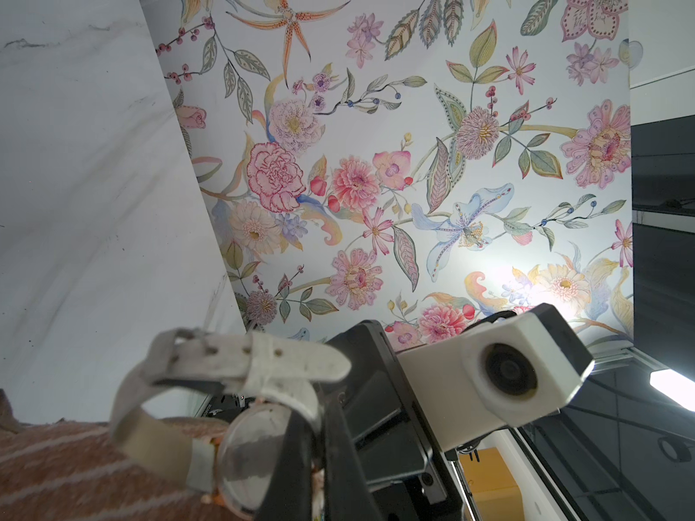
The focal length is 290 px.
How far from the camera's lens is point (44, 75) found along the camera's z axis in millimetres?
298

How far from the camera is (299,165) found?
0.666m

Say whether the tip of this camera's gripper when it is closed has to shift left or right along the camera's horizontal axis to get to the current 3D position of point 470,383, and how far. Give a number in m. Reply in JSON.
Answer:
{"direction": "right", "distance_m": 0.064}

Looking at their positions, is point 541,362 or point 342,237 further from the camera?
point 342,237

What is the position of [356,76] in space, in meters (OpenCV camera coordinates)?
(0.017, -0.374, 0.627)

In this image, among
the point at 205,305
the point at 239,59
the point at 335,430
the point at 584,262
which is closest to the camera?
the point at 335,430

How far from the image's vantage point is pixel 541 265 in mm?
736

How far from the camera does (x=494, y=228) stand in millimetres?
714

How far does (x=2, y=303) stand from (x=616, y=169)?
1.019 m

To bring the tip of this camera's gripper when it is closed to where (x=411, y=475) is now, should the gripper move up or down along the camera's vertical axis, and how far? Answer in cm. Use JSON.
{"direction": "down", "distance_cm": 4.0}

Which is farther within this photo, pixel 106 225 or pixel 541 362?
pixel 106 225

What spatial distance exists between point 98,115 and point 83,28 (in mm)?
116

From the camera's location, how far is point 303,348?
0.299 feet

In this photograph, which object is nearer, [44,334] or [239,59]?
[44,334]

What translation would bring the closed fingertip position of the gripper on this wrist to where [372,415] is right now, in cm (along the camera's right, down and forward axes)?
(1.7, 1.7, 3.8)

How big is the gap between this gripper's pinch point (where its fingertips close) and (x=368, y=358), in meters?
0.067

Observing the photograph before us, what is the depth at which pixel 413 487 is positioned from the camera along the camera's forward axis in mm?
154

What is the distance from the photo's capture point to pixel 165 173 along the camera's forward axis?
48.7cm

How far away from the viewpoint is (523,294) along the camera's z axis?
754 mm

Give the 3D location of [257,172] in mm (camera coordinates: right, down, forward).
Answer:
(-212, -193, 666)

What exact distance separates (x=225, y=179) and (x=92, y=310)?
428 millimetres

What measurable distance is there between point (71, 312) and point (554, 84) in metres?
0.900

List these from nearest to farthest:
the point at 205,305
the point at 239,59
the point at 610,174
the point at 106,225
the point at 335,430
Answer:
the point at 335,430 < the point at 106,225 < the point at 205,305 < the point at 239,59 < the point at 610,174

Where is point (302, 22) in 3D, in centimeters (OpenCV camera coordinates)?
(-9.7, -46.8, 59.9)

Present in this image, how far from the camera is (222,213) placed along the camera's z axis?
685 mm

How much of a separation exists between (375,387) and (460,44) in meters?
0.714

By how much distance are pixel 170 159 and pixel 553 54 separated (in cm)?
79.5
